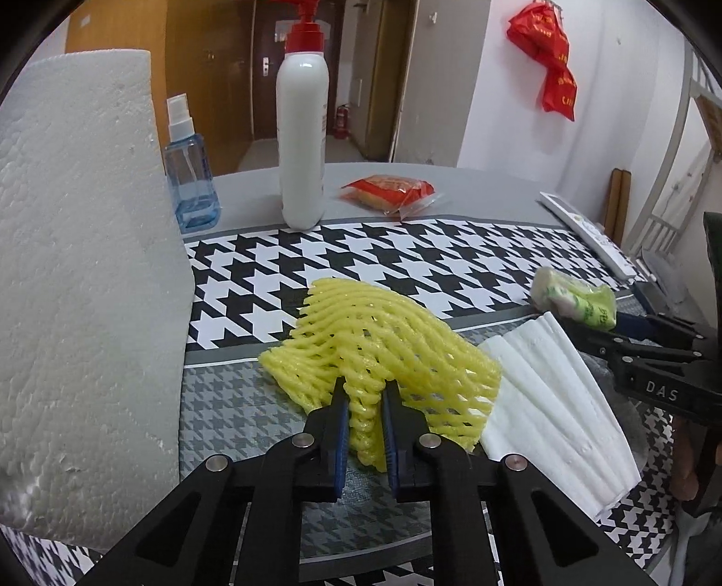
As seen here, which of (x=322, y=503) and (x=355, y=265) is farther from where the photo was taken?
(x=355, y=265)

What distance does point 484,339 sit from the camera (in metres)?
0.164

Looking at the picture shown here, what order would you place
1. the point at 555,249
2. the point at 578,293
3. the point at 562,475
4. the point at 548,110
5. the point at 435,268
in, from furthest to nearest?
the point at 548,110
the point at 555,249
the point at 435,268
the point at 578,293
the point at 562,475

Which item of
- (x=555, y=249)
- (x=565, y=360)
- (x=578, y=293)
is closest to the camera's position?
(x=565, y=360)

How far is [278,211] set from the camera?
0.254 metres

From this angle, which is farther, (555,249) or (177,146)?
(555,249)

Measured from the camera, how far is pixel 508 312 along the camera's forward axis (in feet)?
0.601

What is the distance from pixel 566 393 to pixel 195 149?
0.309 meters

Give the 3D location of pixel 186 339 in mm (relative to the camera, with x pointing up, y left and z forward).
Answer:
(-26, 105, 144)

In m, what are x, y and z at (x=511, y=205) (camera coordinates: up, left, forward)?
(0.121, -0.201, 0.328)

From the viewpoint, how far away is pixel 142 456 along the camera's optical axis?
6.7cm

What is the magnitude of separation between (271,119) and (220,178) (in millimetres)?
3436

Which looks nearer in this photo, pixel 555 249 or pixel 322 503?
pixel 322 503

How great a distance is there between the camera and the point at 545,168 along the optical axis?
1225 millimetres

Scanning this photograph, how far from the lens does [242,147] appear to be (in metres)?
2.453

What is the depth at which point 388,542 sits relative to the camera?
82mm

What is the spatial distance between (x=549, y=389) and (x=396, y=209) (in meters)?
0.185

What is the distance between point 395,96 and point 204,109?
1.648 meters

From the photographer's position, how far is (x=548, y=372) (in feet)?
0.394

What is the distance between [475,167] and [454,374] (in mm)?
1361

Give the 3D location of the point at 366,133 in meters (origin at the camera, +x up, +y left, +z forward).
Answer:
(1.556, -0.050, 2.432)

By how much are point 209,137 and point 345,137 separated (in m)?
2.096

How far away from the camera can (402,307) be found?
5.04 inches
